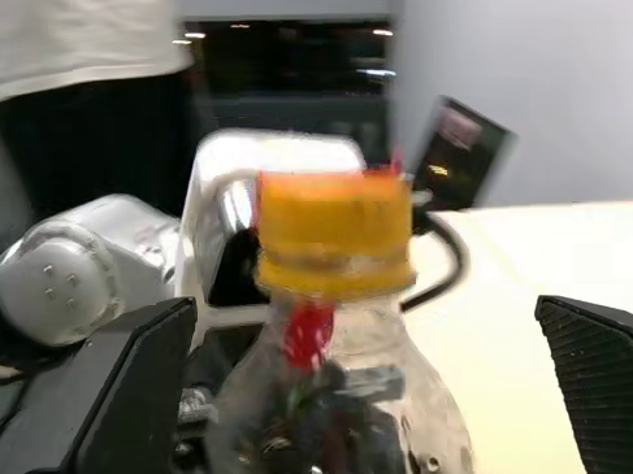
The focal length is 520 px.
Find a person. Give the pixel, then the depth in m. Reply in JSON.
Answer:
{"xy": [64, 70], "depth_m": 0.863}

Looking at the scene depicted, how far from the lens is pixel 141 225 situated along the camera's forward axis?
0.745 ft

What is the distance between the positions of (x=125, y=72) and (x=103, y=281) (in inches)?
30.54

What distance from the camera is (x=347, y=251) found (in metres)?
0.078

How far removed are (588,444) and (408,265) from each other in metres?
0.043

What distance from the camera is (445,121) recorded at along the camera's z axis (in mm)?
982

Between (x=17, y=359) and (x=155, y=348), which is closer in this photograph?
(x=155, y=348)

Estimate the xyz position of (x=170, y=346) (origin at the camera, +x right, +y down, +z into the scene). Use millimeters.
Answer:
(-25, 19, 87)

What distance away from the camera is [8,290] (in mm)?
228

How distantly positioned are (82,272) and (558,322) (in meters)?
0.186

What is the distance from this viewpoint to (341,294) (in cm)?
8.1

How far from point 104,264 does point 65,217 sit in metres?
0.031

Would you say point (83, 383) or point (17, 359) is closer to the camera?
point (83, 383)

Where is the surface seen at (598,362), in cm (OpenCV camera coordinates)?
(4.6, 2.1, 8.2)

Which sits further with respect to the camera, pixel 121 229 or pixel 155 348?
pixel 121 229

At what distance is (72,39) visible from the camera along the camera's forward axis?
0.860 metres

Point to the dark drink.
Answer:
[335, 472]

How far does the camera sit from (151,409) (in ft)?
0.250

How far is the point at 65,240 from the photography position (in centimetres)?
21.6

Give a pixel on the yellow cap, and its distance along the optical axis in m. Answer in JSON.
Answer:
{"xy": [335, 234], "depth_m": 0.077}
